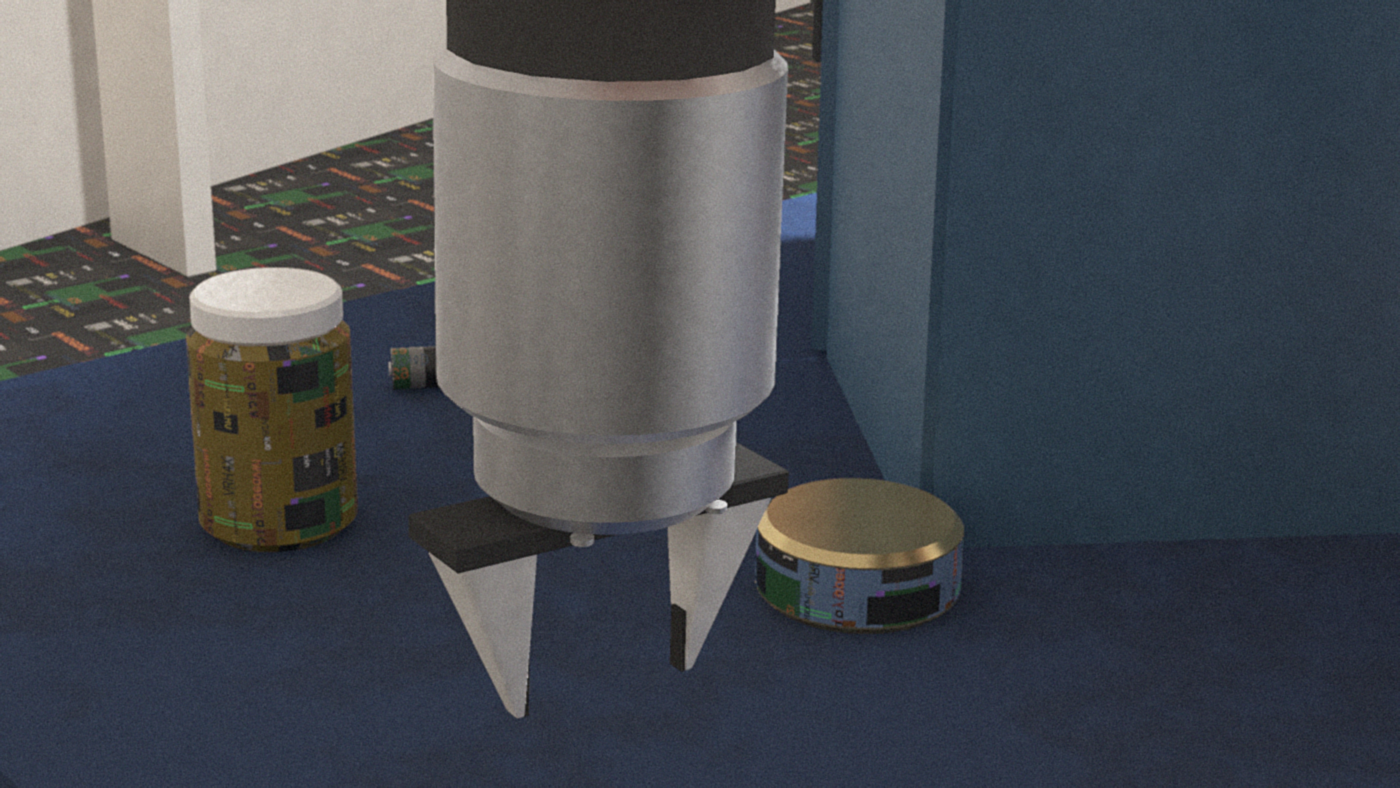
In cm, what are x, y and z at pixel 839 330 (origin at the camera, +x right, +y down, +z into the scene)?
(7.2, -3.3, 116.8)

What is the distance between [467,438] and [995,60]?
33.5 cm

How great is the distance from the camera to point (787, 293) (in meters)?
1.311

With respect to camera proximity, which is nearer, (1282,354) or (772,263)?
(772,263)

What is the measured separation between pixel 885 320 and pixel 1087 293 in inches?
4.79

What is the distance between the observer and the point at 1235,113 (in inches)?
36.58

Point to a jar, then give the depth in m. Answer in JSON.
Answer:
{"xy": [272, 409], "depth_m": 0.943}

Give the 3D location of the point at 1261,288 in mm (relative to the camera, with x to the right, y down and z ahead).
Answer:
(237, -45, 958)

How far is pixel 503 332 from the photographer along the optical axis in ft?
1.485

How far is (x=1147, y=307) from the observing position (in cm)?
95.6

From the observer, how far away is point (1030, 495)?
98.1cm

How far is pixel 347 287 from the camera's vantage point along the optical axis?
3.903 meters

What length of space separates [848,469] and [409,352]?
0.239m

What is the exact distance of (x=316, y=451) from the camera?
37.71 inches

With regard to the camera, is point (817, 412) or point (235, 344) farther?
point (817, 412)

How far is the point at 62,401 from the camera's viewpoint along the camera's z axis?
1.135 m

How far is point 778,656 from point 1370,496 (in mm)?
293

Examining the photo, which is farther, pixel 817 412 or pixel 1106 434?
pixel 817 412
